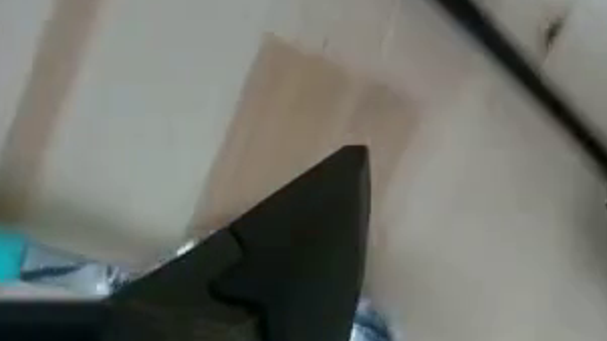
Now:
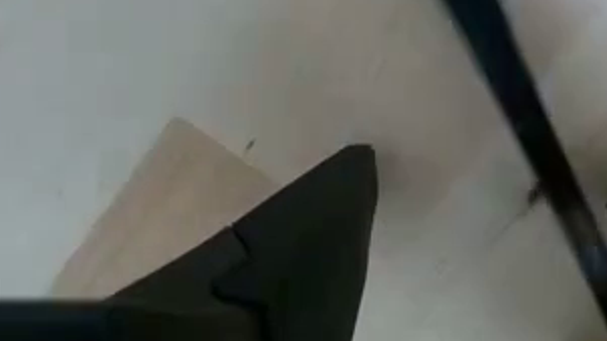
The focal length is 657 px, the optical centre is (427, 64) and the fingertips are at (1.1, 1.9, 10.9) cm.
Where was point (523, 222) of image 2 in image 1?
[546, 57]
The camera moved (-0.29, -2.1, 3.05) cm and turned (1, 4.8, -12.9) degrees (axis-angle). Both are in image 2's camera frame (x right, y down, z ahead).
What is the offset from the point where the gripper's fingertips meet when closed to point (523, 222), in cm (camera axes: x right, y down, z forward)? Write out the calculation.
In image 1: (546, 57)
Lens distortion: small
Corrected for the turn = (546, 57) rotated by (-1, -4.8, 12.9) degrees = (488, 89)
Disparity in y = 89 − 222 = -133 px
Pixels from centre = 89 − 64 = 25 px
Depth = (focal length × move down − pixels from centre × move ahead) ÷ disparity = (657 × (-2.1) − 25 × 3.05) ÷ (-133) = (-1379.7 − 76.25) ÷ (-133) = -1455.95 ÷ (-133) = 10.9 cm
Right of the camera = (x − centre x) × depth ÷ focal length = (523 − 427) × 10.9 ÷ 657 = 1.6 cm
Down from the camera = (y − centre y) × depth ÷ focal length = (222 − 64) × 10.9 ÷ 657 = 2.6 cm
Offset = (right, down, depth) − fingertips = (1.6, 2.6, 10.9) − (1.1, 1.9, 10.9) = (0.5, 0.7, 0.0) cm
Would closing now pinch that exact spot? yes
